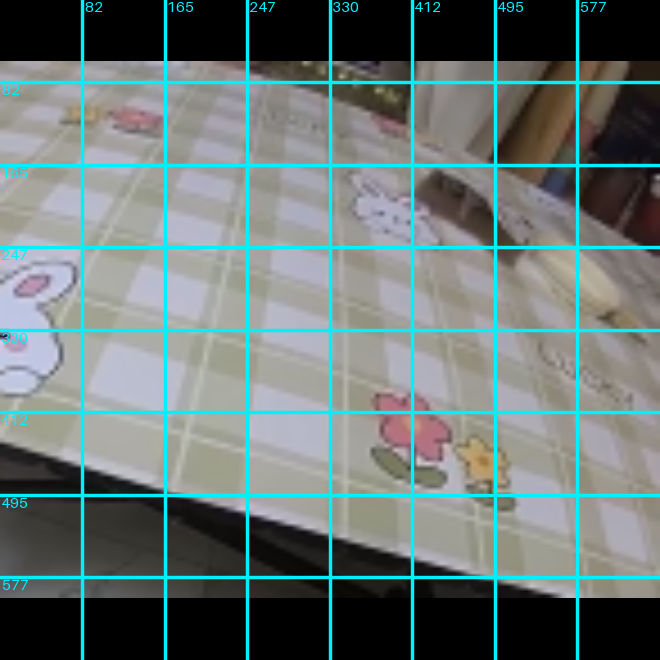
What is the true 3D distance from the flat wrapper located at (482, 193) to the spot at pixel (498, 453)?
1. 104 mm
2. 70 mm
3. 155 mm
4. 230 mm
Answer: 4.
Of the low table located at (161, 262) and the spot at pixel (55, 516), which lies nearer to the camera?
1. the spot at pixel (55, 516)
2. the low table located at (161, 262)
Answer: 2.
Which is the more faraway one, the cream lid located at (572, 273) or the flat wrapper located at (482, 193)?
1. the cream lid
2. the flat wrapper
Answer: 1.
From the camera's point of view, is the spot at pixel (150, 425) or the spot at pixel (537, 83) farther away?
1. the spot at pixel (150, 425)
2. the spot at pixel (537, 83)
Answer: 2.
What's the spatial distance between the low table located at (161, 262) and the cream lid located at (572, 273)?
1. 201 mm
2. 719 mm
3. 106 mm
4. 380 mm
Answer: 4.
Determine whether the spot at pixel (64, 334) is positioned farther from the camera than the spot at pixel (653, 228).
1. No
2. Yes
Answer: 1.
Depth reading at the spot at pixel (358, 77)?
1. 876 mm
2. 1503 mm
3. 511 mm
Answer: 1.
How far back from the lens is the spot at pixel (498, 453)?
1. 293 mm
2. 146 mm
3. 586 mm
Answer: 1.
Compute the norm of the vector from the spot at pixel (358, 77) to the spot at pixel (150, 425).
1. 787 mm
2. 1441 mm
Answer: 1.
